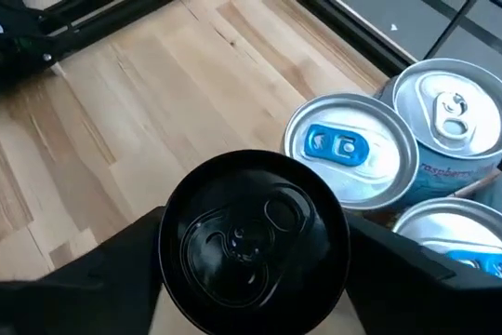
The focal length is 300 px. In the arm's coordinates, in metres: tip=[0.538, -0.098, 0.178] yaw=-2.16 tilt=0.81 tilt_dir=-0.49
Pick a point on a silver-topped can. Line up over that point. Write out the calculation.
Silver-topped can: pixel (455, 102)
Where the gripper would land: (257, 218)
Offset right in the image ≈ 0.093 m
Offset up in the image ≈ 0.056 m
Image right, in the arm's axes = (cos(yaw), sin(yaw)) = (cos(-2.16), sin(-2.16)) = (-0.556, -0.831)
Image up, in the arm's axes = (-sin(yaw), cos(yaw)) = (0.831, -0.556)
Move = offset right · image right + offset up · image up = 0.093 · (-0.556, -0.831) + 0.056 · (0.831, -0.556) = (-0.005, -0.108) m
Goal = tip + move = (0.538, -0.098) + (-0.005, -0.108) = (0.533, -0.206) m
Length of the move = √((-0.005)² + (-0.108)²) = 0.108 m
Lined up before moving (within 0.02 m)? 0.108 ≥ 0.02, so no
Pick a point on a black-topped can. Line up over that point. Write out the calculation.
Black-topped can: pixel (248, 236)
Where the gripper would land: (257, 218)
Offset right in the image ≈ -0.002 m
Offset up in the image ≈ -0.011 m
Image right, in the arm's axes = (cos(yaw), sin(yaw)) = (cos(-2.16), sin(-2.16)) = (-0.556, -0.831)
Image up, in the arm's axes = (-sin(yaw), cos(yaw)) = (0.831, -0.556)
Move = offset right · image right + offset up · image up = -0.002 · (-0.556, -0.831) + (-0.011) · (0.831, -0.556) = (-0.008, 0.008) m
Goal = tip + move = (0.538, -0.098) + (-0.008, 0.008) = (0.530, -0.090) m
Length of the move = √((-0.008)² + 0.008²) = 0.011 m
Lined up before moving (within 0.02 m)? 0.011 < 0.02, so yes
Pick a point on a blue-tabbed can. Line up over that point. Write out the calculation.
Blue-tabbed can: pixel (351, 160)
Where the gripper would land: (257, 218)
Offset right in the image ≈ 0.037 m
Offset up in the image ≈ 0.022 m
Image right, in the arm's axes = (cos(yaw), sin(yaw)) = (cos(-2.16), sin(-2.16)) = (-0.556, -0.831)
Image up, in the arm's axes = (-sin(yaw), cos(yaw)) = (0.831, -0.556)
Move = offset right · image right + offset up · image up = 0.037 · (-0.556, -0.831) + 0.022 · (0.831, -0.556) = (-0.002, -0.043) m
Goal = tip + move = (0.538, -0.098) + (-0.002, -0.043) = (0.536, -0.141) m
Length of the move = √((-0.002)² + (-0.043)²) = 0.043 m
Lined up before moving (within 0.02 m)? 0.043 ≥ 0.02, so no
